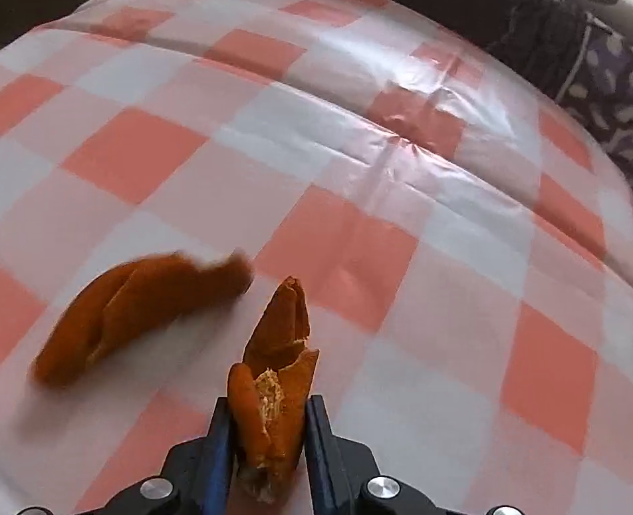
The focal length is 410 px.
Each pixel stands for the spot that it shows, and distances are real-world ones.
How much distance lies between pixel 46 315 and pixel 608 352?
26.2cm

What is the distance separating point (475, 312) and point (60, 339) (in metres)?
0.160

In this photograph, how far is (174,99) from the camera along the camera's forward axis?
21.1 centimetres

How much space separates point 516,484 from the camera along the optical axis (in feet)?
0.416

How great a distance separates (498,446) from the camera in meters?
0.135

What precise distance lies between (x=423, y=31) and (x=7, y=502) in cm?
44.0

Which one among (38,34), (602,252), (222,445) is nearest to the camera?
(222,445)

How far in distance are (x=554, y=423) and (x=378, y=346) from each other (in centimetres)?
8.9

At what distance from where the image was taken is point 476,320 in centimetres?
16.5

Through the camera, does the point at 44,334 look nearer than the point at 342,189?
Yes

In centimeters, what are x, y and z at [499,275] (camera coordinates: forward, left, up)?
(18.2, -8.7, -0.6)

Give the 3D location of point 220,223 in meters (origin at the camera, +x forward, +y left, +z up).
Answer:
(0.167, 0.040, 0.015)

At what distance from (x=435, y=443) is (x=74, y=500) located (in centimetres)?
12.5

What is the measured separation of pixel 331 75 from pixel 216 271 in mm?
172

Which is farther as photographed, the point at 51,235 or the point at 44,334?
the point at 51,235

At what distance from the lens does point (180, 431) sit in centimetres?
11.7

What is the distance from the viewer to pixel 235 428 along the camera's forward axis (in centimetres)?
9.9

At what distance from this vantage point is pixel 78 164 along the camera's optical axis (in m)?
0.173

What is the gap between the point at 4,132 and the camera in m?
0.180

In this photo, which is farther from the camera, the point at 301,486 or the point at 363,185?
the point at 363,185

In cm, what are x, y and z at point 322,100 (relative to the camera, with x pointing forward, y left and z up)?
(23.0, -0.5, 9.3)

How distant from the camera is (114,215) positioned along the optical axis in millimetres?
160

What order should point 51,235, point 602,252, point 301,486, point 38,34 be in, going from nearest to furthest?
1. point 301,486
2. point 51,235
3. point 602,252
4. point 38,34
